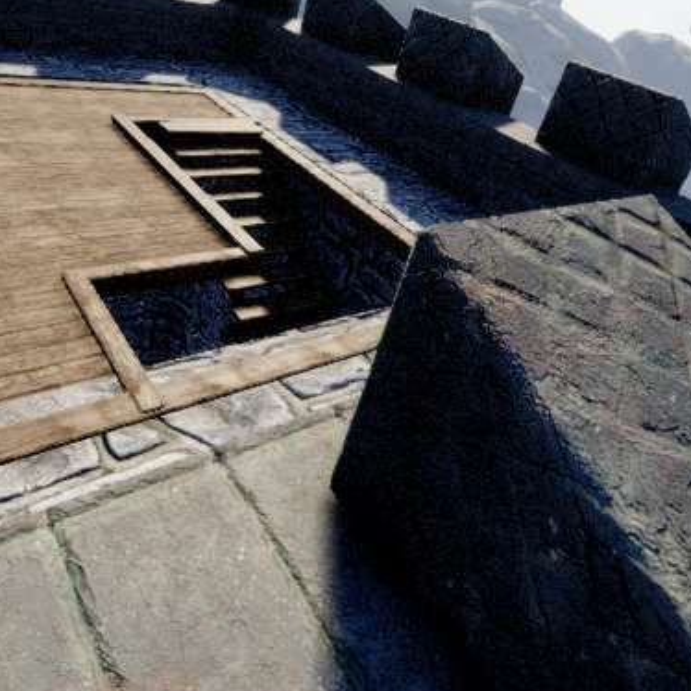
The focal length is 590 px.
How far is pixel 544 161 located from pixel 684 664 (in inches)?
245

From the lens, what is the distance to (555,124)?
22.0ft

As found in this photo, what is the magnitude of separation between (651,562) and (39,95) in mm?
8009

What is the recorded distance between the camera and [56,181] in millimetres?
5277

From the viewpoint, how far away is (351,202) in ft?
21.6

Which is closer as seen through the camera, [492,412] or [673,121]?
[492,412]

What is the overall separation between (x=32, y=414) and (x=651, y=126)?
615 centimetres

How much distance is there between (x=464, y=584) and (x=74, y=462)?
2193 mm

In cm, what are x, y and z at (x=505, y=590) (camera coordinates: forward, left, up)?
(157, -38, -57)

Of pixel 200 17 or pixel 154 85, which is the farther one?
pixel 200 17

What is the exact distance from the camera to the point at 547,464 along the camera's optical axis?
139cm

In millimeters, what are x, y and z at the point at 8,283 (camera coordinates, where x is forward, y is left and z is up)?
(3988, 2348, 447)

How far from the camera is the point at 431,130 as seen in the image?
7682mm

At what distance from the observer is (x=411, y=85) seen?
7906 mm

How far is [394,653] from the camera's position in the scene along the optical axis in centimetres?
172

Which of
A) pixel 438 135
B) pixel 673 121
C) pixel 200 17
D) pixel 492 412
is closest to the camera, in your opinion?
pixel 492 412

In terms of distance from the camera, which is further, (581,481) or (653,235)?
(653,235)

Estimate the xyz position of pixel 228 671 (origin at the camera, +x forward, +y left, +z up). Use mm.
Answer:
(1562, 287, -762)

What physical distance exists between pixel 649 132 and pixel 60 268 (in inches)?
228

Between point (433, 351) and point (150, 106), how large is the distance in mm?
7443

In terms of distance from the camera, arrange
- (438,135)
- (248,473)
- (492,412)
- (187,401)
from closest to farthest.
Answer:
1. (492,412)
2. (248,473)
3. (187,401)
4. (438,135)

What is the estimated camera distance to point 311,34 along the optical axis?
9.38 meters

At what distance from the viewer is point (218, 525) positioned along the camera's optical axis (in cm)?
185
